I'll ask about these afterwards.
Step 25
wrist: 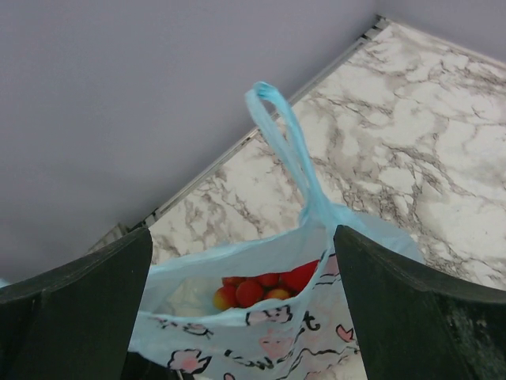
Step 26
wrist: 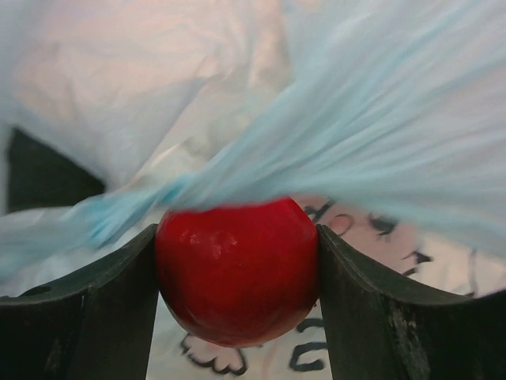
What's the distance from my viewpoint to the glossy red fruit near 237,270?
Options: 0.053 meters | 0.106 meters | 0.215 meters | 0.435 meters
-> 0.106 meters
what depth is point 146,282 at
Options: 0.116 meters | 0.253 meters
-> 0.116 meters
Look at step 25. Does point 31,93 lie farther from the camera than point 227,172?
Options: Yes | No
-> No
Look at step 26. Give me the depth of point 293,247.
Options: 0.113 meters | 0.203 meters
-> 0.113 meters
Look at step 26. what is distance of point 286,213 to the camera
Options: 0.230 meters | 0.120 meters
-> 0.120 meters
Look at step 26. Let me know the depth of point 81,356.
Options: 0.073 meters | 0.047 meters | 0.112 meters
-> 0.073 meters
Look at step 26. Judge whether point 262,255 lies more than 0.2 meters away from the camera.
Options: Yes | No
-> No
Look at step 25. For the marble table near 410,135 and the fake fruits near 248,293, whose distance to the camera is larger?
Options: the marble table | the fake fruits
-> the marble table
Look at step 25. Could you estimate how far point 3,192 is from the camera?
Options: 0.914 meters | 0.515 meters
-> 0.515 meters
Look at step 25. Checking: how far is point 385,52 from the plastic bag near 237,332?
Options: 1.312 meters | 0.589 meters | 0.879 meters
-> 0.589 meters
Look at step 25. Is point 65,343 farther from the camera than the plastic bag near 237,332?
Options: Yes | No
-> No
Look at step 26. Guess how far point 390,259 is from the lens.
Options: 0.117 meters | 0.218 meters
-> 0.218 meters
